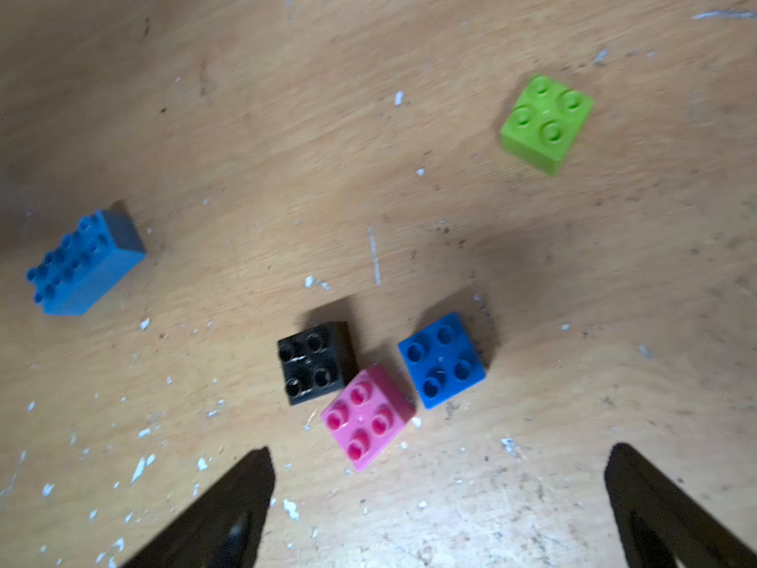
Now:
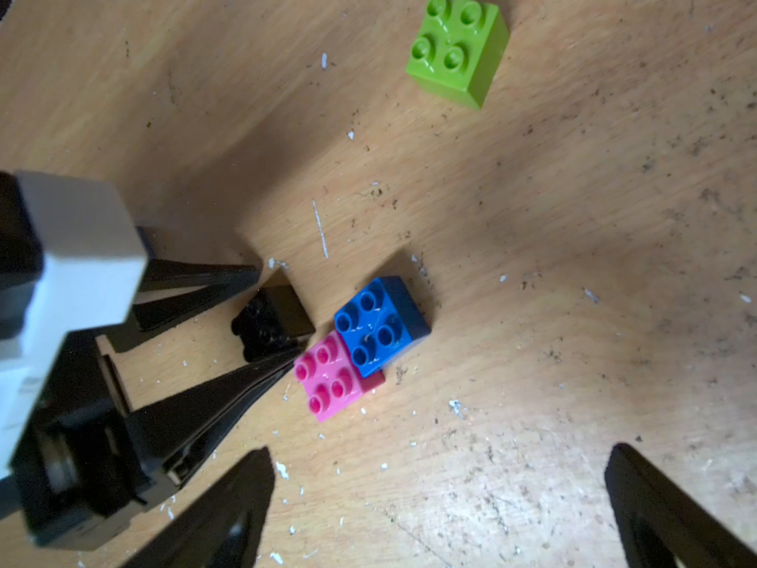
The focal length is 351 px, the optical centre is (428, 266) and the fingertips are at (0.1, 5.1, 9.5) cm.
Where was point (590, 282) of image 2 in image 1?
[644, 339]
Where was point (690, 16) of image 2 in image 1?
[730, 144]
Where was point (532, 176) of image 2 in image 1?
[598, 241]
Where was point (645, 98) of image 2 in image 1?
[695, 197]
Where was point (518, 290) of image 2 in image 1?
[579, 339]
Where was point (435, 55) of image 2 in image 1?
[531, 125]
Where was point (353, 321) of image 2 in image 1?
[424, 352]
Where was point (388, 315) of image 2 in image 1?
[463, 350]
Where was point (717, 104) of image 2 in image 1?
[748, 213]
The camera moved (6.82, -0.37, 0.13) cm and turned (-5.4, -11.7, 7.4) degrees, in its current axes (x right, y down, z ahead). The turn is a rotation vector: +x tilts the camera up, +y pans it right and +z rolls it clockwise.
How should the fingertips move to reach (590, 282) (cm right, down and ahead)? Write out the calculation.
Match in image 1: (644, 339)
Lens distortion: small
Without the rotation = (644, 339) rotated by (5.4, 11.7, -7.4) degrees = (762, 277)
Disparity in x = 762 - 590 = 172 px
Pixels from centre = 762 - 428 = 334 px
Depth = (focal length * move right - pixels from centre * move ahead) / disparity = (351 * 6.82 - 334 * 0.13) / 172 = (2393.82 - 43.42) / 172 = 2350.4 / 172 = 13.7 cm
Right of the camera = (x - centre x) * depth / focal length = (590 - 428) * 13.7 / 351 = 6.3 cm
Down from the camera = (y - centre y) * depth / focal length = (282 - 266) * 13.7 / 351 = 0.6 cm
Offset = (right, down, depth) - fingertips = (6.3, 0.6, 13.7) - (0.1, 5.1, 9.5) = (6.2, -4.5, 4.2) cm
Between the fingers? no
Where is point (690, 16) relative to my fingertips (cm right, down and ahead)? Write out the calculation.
Match in image 1: (730, 144)
Lens distortion: small
Without the rotation = (730, 144) rotated by (5.4, 11.7, -7.4) degrees = (877, 14)
Disparity in x = 877 - 690 = 187 px
Pixels from centre = 877 - 428 = 449 px
Depth = (focal length * move right - pixels from centre * move ahead) / disparity = (351 * 6.82 - 449 * 0.13) / 187 = (2393.82 - 58.37) / 187 = 2335.45 / 187 = 12.5 cm
Right of the camera: about 9.3 cm
Down from the camera: about -8.3 cm
Offset = (right, down, depth) - fingertips = (9.3, -8.3, 12.5) - (0.1, 5.1, 9.5) = (9.2, -13.4, 3.0) cm
Between the fingers? no
